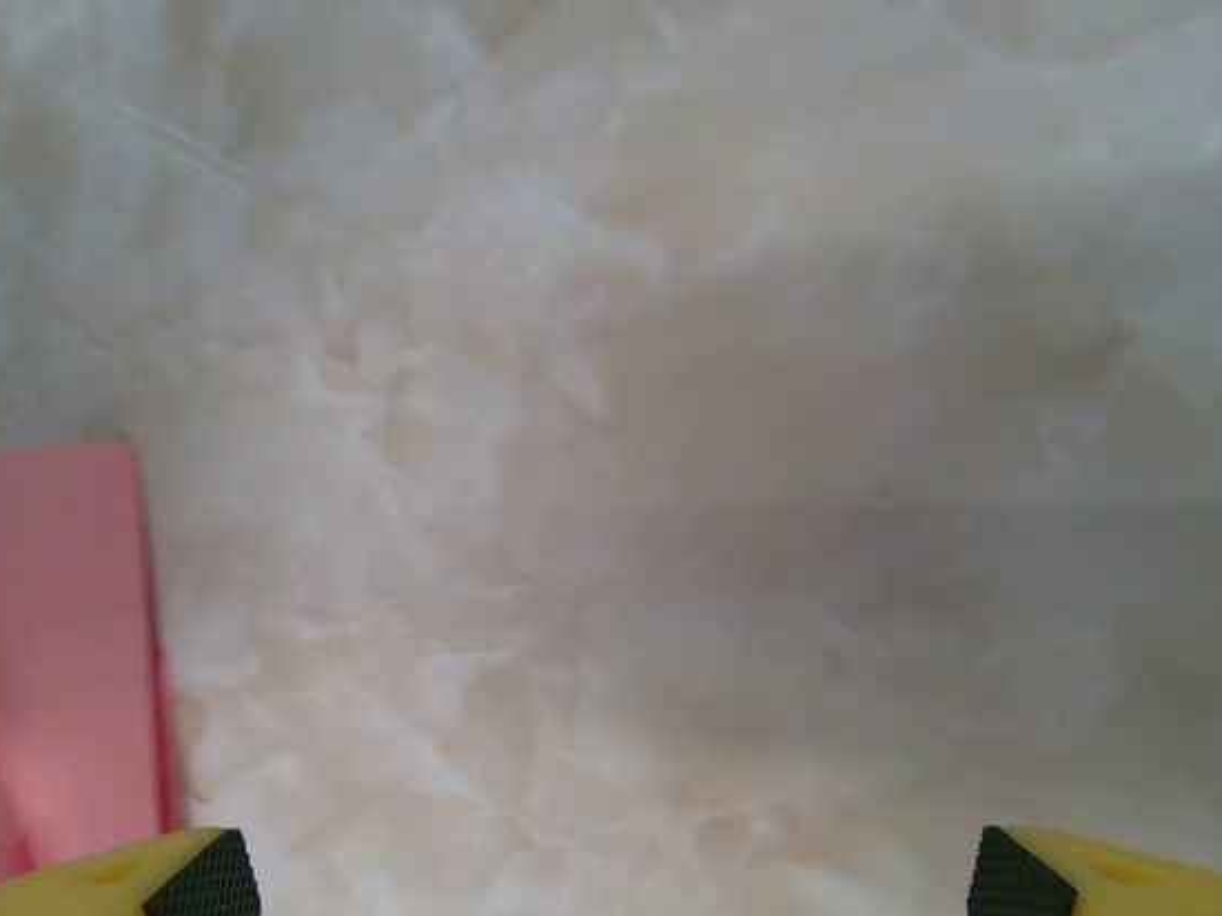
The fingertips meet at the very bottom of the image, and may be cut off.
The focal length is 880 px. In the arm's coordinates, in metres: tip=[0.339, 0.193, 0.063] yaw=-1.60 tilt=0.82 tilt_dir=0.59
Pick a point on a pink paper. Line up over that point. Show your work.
Pink paper: at (36, 733)
Spot straight below the gripper: (788, 817)
Gap right in the image ≈ -0.220 m
Gap up in the image ≈ 0.011 m
Image right, in the arm's axes = (cos(yaw), sin(yaw)) = (cos(-1.60), sin(-1.60)) = (-0.029, -1.000)
Image up, in the arm's axes = (-sin(yaw), cos(yaw)) = (1.000, -0.029)
Move = gap right × image right + gap up × image up = -0.220 × (-0.029, -1.000) + 0.011 × (1.000, -0.029) = (0.017, 0.220) m
Goal = tip + move = (0.339, 0.193) + (0.017, 0.220) = (0.356, 0.413) m
Length of the move = √(0.017² + 0.220²) = 0.221 m
Lined up already (within 0.02 m)? 0.221 ≥ 0.02, so no
